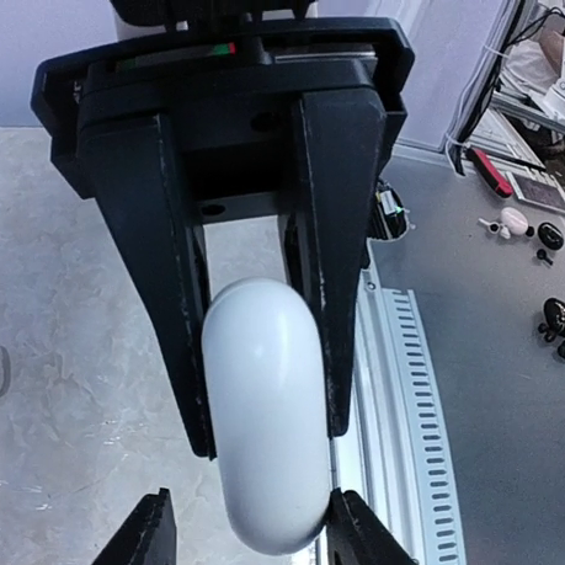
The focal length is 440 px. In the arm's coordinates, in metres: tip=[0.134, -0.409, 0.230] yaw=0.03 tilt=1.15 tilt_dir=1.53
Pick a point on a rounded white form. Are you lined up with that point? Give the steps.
Rounded white form: pixel (260, 335)
Spot straight below the gripper: (249, 511)
Error right in the image: about -0.003 m
Error up in the image: about 0.023 m
Image right, in the arm's axes = (cos(yaw), sin(yaw)) = (cos(0.03), sin(0.03)) = (1.000, 0.030)
Image up, in the arm's axes = (-sin(yaw), cos(yaw)) = (-0.030, 1.000)
Move = error right * image right + error up * image up = -0.003 * (1.000, 0.030) + 0.023 * (-0.030, 1.000) = (-0.004, 0.023) m
New position = tip + move = (0.134, -0.409) + (-0.004, 0.023) = (0.130, -0.386) m
Distance to move = sqrt((-0.004)^2 + 0.023^2) = 0.023 m
Lined up (within 0.02 m)? 0.023 >= 0.02, so no
